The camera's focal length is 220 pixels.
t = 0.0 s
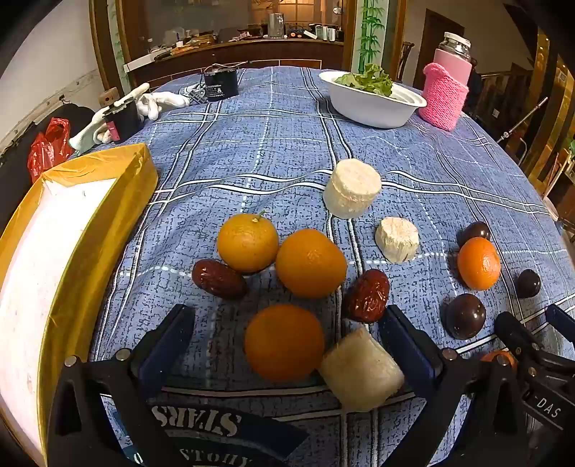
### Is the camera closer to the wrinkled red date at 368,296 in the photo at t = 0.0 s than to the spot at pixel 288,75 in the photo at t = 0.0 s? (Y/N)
Y

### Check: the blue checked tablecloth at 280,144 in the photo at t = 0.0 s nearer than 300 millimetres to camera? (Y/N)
Y

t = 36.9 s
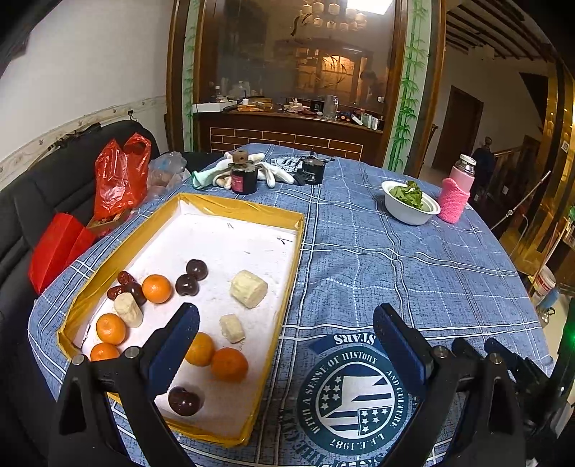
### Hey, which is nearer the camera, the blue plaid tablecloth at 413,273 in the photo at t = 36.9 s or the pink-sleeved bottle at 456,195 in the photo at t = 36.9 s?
the blue plaid tablecloth

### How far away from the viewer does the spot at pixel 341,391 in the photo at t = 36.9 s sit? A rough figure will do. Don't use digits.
one hundred seventy-two millimetres

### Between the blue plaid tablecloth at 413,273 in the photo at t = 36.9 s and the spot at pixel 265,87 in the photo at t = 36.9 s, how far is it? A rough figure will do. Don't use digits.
one thousand four hundred forty-two millimetres

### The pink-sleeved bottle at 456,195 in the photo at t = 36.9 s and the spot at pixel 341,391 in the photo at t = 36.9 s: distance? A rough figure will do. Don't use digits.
five hundred twenty millimetres

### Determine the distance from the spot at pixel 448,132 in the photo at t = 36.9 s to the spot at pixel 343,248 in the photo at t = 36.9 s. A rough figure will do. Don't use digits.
four thousand nine hundred twenty-eight millimetres

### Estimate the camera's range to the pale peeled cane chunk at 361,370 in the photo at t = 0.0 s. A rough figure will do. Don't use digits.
seventy-three millimetres

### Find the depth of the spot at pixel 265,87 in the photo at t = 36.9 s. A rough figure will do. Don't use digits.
one thousand two hundred six millimetres

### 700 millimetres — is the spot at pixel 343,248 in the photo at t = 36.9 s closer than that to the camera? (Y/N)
Y

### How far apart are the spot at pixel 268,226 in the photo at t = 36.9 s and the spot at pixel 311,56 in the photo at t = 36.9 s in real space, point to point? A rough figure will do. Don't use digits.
one thousand three hundred thirteen millimetres

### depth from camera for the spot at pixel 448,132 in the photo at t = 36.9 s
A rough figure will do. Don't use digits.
three thousand two hundred thirty-eight millimetres

